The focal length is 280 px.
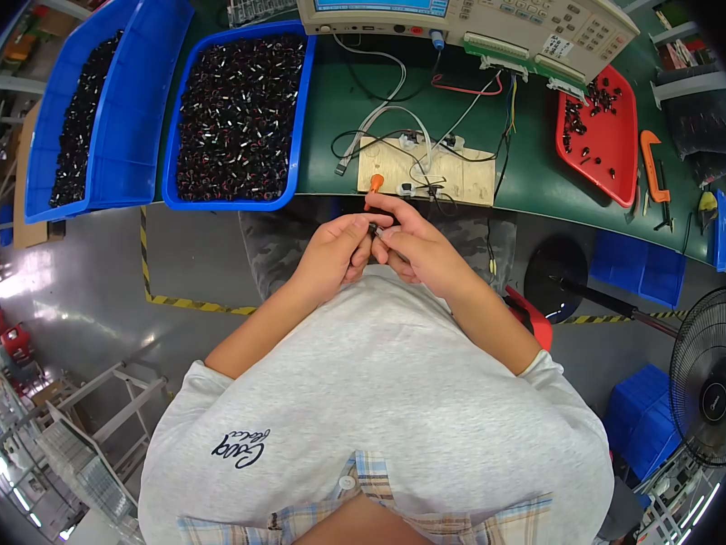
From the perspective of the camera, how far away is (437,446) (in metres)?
0.172

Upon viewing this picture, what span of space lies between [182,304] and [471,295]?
55.53 inches

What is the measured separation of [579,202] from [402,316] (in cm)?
39.5

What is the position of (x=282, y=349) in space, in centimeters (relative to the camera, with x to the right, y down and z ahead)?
(-8.8, 8.5, 29.1)

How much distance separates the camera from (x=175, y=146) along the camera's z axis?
342mm

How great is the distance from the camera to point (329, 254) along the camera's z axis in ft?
1.108

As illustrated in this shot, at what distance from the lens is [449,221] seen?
0.514 m

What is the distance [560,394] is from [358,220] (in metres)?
0.329

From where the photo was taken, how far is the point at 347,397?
0.223 m

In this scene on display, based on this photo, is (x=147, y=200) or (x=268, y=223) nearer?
(x=147, y=200)

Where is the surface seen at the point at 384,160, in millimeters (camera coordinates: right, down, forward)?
(31, -155, 365)

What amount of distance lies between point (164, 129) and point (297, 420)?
498mm

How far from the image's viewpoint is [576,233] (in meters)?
1.103

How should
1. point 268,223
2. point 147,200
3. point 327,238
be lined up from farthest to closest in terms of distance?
point 268,223 → point 147,200 → point 327,238

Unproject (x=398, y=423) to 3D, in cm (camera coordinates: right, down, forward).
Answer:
(2.8, 11.5, 19.0)

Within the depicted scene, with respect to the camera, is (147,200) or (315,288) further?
(147,200)

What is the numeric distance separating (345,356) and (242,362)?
17.4cm

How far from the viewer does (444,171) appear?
36.7 centimetres

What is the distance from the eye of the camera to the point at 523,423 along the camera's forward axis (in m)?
0.170

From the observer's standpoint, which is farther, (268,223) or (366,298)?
(268,223)

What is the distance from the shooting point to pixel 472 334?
35.4 centimetres

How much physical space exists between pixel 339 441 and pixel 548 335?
0.774 metres

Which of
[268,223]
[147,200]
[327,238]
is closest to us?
[327,238]
